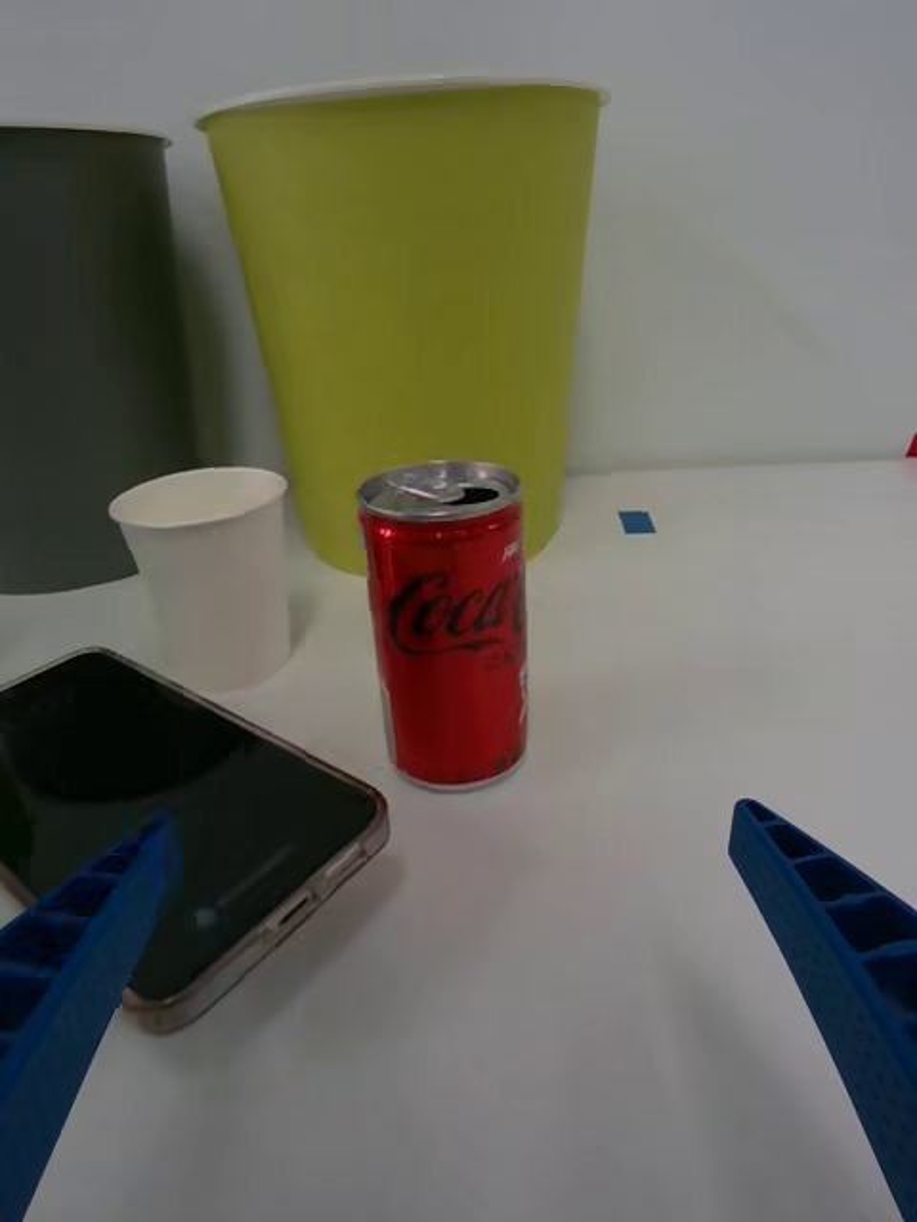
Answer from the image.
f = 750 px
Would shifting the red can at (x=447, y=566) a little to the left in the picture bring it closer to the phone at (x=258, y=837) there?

yes

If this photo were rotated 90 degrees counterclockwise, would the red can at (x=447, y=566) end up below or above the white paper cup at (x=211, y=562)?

above

